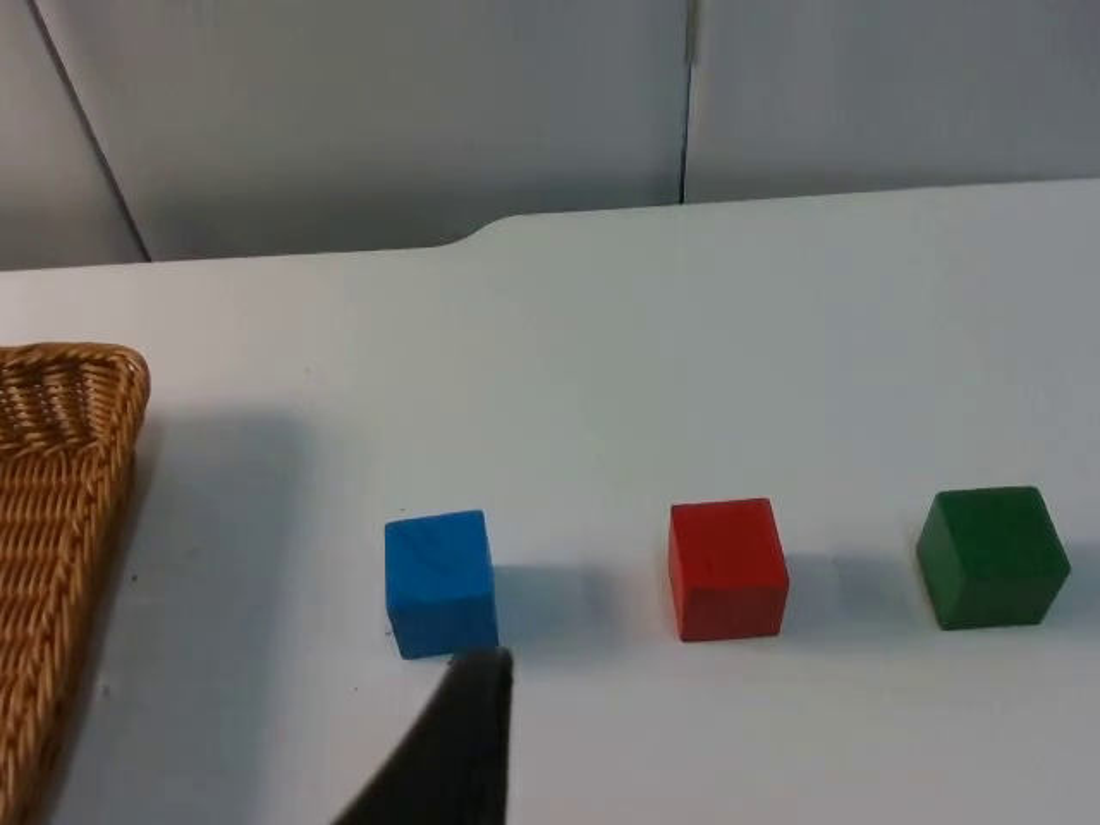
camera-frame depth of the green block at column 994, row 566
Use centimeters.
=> approximately 46.9 centimeters
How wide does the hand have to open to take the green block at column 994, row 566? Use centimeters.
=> approximately 6.6 centimeters
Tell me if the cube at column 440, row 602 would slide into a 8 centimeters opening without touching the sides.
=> yes
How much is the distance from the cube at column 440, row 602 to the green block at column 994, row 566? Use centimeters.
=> approximately 24.7 centimeters
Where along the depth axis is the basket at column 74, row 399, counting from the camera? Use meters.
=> approximately 0.575 meters
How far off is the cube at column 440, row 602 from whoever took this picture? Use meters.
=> approximately 0.472 meters
